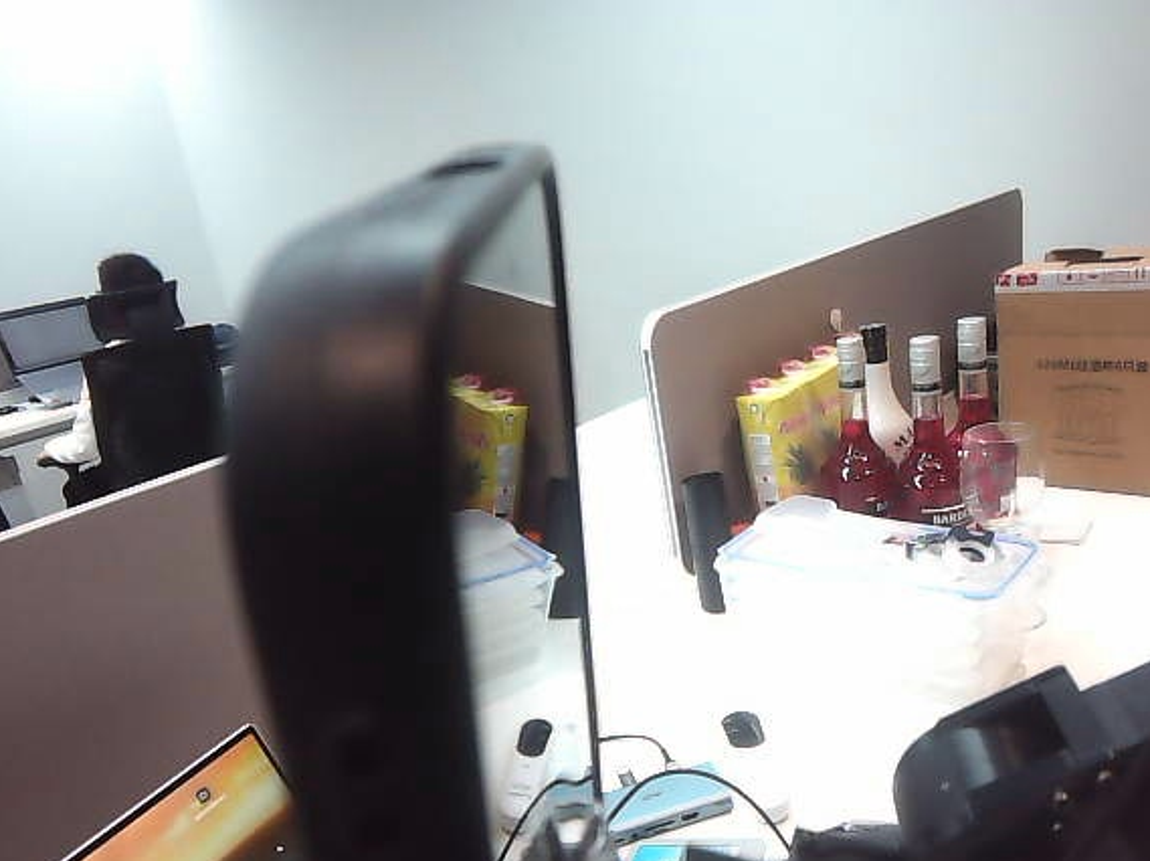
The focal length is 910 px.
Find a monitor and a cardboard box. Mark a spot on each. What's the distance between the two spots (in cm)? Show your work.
Monitor: pixel (47, 334), depth: about 359.7 cm
Cardboard box: pixel (1116, 338), depth: about 114.0 cm
Offset across the image: about 289.6 cm
Depth offset = 359.7 - 114.0 = 245.7 cm
Straight-line distance = sqrt(offset across the image^2 + depth offset^2) = sqrt(289.6^2 + 245.7^2) = 379.8 cm
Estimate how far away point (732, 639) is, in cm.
100.2
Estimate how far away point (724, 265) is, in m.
2.649
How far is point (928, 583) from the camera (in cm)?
80.4
